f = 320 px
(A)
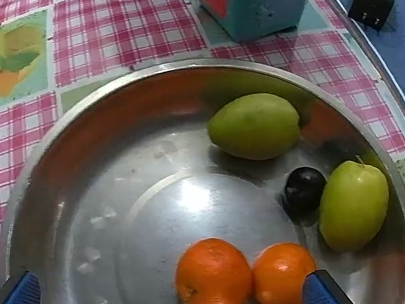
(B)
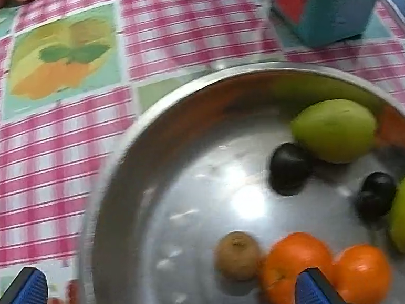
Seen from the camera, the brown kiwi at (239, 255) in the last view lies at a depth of 16.5 centimeters.
